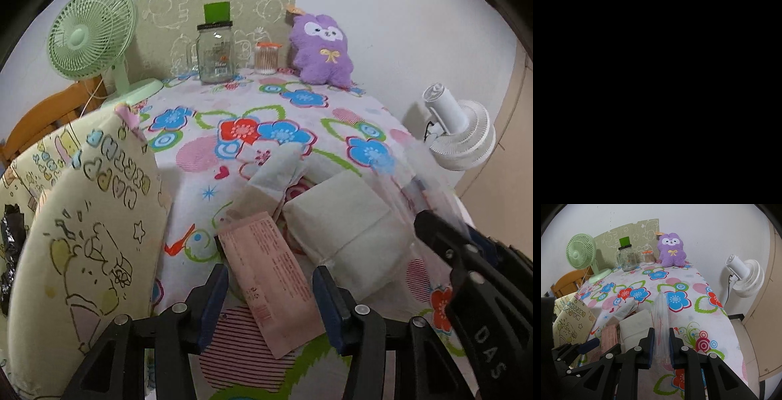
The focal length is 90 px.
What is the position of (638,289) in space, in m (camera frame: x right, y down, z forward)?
(-0.073, -0.060, 0.299)

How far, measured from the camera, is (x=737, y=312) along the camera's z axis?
892 millimetres

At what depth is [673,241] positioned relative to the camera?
0.384 m

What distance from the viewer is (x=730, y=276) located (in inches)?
17.21

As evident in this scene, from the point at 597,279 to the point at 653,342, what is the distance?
534mm

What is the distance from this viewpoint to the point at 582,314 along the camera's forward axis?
15.9 cm

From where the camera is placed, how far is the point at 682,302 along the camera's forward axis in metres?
0.232

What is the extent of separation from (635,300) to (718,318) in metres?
0.218

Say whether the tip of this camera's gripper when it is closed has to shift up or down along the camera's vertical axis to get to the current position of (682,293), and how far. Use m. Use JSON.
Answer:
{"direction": "up", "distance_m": 0.076}

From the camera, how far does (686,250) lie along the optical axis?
49.0cm

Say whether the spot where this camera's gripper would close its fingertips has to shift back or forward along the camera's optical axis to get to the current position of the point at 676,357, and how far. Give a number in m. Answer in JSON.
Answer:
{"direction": "back", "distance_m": 0.058}

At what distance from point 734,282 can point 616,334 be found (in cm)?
65.8

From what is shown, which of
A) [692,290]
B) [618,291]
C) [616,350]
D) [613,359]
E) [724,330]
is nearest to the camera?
[613,359]

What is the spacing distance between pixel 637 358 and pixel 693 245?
625 millimetres

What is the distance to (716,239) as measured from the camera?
1.319 feet

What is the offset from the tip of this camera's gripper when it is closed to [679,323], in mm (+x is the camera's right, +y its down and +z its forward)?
(38, -3, 56)

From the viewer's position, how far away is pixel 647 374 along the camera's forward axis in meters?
0.118

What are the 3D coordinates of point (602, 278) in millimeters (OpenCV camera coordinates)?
(-339, -167, 446)

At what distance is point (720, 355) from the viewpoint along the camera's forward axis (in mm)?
124

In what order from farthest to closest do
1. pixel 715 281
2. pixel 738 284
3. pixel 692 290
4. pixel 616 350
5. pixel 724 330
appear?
1. pixel 715 281
2. pixel 738 284
3. pixel 692 290
4. pixel 724 330
5. pixel 616 350

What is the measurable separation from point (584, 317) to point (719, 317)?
0.320m

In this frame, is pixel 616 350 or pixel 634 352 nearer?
pixel 634 352

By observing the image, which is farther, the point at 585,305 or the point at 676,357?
the point at 585,305

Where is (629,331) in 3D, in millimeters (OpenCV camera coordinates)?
(-56, 42, 155)

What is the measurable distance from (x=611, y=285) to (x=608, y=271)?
222 millimetres

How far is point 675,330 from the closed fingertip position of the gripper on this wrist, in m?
0.055

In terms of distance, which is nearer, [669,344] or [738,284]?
[669,344]
